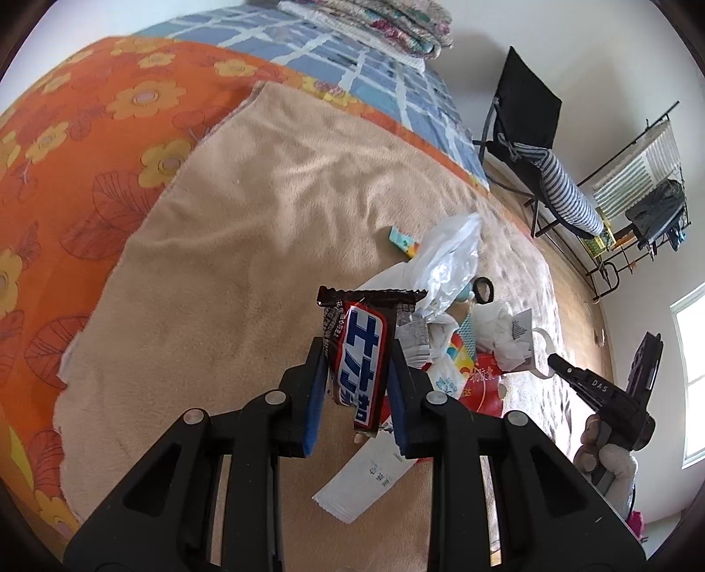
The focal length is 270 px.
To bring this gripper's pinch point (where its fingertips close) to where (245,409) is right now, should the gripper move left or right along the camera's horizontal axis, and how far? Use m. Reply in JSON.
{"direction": "left", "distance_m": 0.033}

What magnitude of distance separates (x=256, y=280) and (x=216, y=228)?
4.9 centimetres

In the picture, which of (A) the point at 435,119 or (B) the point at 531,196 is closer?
(A) the point at 435,119

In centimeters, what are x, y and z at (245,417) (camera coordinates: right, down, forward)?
(-3.2, 4.1, 6.7)

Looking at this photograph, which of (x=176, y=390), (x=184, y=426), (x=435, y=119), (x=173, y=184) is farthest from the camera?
(x=435, y=119)

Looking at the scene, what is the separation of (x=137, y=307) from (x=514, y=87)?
1.660m

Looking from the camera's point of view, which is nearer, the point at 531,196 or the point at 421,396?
the point at 421,396

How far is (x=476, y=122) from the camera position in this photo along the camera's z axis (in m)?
1.408

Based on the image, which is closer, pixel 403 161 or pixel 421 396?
pixel 421 396

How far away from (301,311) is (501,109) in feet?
4.635

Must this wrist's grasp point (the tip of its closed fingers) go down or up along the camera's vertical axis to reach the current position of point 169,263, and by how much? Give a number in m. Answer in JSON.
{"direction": "up", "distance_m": 0.045}

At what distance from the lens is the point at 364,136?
0.305m

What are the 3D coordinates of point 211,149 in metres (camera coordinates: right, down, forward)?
(-0.125, -0.114, 0.196)

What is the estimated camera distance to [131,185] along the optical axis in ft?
0.524

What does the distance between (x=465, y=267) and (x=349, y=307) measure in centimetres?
12.4

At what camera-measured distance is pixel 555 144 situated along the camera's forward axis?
1274 mm

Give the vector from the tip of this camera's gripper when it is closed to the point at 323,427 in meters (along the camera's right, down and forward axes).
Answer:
(-0.019, 0.060, 0.023)

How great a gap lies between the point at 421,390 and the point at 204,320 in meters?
0.131

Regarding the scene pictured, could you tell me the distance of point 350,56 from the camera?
59.8cm

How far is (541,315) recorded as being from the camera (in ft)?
1.221

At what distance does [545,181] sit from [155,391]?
110.3 centimetres

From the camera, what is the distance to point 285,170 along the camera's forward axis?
0.222 m

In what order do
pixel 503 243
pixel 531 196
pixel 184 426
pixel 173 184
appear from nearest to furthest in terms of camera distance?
1. pixel 184 426
2. pixel 173 184
3. pixel 503 243
4. pixel 531 196

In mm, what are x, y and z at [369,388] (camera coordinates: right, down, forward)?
(6, 44, 102)

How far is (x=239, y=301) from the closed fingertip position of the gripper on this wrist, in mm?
82

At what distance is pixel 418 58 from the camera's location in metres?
0.834

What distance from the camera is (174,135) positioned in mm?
198
